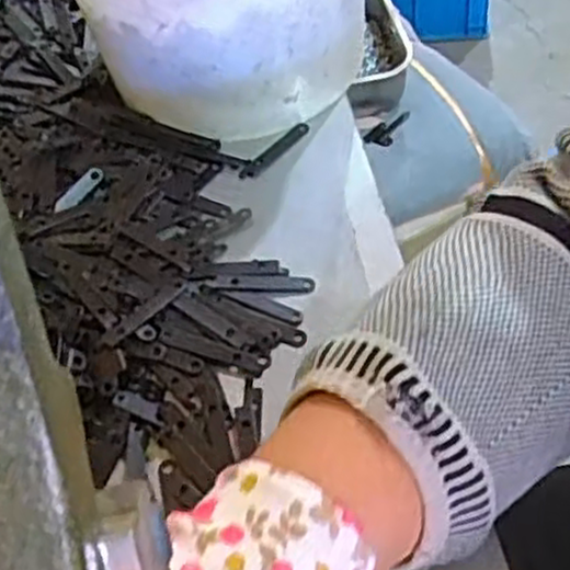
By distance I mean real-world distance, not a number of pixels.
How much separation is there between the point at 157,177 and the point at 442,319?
25.2cm

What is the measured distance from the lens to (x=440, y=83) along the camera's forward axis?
0.89 m

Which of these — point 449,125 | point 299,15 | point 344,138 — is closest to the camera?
point 299,15

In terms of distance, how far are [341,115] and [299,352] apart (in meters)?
0.16

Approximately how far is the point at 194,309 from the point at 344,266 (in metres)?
0.08

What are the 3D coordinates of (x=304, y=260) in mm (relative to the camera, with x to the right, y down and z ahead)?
(10, -13, 443)

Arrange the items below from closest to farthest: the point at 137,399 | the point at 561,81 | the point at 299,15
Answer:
the point at 137,399 < the point at 299,15 < the point at 561,81

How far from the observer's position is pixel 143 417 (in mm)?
397

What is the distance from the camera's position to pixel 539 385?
11.12 inches

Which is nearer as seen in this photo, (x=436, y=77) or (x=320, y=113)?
(x=320, y=113)

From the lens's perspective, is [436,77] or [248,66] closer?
[248,66]

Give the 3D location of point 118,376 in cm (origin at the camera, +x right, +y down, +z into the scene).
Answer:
(-7.7, 4.2, 40.7)

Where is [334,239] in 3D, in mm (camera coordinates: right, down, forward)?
(27, -24, 451)

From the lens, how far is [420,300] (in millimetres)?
290

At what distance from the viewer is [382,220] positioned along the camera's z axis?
1.513 feet

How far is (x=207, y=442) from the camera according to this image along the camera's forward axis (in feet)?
1.27

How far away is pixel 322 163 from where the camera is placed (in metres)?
0.48

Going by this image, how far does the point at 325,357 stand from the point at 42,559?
155mm

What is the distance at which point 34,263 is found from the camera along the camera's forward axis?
1.478ft

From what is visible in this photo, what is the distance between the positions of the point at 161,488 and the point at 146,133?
0.723 feet

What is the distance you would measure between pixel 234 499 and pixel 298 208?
0.24m

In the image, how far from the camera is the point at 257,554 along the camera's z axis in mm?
232

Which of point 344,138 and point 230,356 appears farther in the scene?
point 344,138
